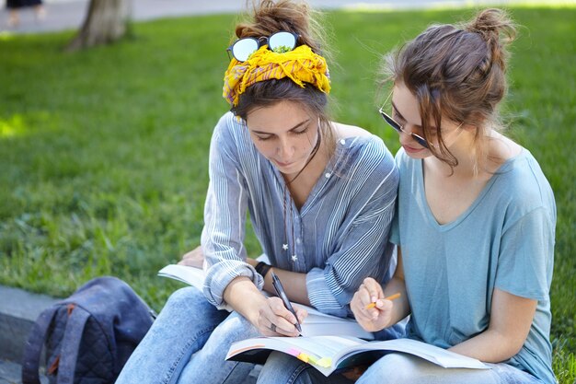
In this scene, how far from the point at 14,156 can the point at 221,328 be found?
3.51m

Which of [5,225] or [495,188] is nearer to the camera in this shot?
[495,188]

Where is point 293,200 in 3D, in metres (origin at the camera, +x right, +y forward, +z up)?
(0.02, 2.70, -0.03)

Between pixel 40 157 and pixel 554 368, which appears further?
pixel 40 157

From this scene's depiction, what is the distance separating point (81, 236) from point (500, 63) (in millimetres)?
2636

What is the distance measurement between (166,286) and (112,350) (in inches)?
25.9

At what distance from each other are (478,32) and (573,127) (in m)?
2.84

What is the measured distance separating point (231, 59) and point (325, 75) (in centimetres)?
32

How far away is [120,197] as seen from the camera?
15.1ft

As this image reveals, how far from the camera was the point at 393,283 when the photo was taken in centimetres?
263

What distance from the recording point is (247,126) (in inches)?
99.9

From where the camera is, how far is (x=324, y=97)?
2.51m

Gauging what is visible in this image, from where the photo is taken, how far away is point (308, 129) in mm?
2498

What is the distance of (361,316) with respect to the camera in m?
2.30

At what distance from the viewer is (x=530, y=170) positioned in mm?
2227

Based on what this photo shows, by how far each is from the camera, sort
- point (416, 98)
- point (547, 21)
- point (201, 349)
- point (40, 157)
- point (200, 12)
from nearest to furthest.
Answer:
point (416, 98), point (201, 349), point (40, 157), point (547, 21), point (200, 12)

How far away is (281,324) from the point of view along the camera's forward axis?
2.32 m

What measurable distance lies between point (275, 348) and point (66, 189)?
2.92 meters

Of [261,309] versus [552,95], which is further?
[552,95]

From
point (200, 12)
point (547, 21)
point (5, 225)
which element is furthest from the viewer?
point (200, 12)

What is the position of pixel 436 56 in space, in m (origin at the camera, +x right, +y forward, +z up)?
(0.41, 2.17, 0.37)

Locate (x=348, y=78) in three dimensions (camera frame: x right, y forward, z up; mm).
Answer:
(508, 6598, 954)

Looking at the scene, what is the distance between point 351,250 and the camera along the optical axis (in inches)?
103
